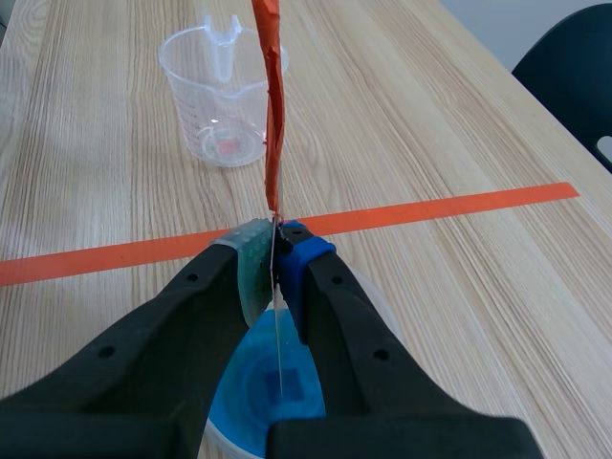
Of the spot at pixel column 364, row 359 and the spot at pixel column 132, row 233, the spot at pixel column 364, row 359 is higher.
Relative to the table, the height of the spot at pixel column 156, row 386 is 16.4 cm.
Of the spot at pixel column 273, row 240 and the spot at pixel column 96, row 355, the spot at pixel column 96, row 355 is higher.
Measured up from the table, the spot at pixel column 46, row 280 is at 0.0 cm.
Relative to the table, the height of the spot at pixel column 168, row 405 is 15.8 cm.
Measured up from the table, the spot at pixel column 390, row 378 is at 17.8 cm.
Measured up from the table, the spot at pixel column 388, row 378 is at 17.8 cm.
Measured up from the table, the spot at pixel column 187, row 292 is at 16.3 cm.
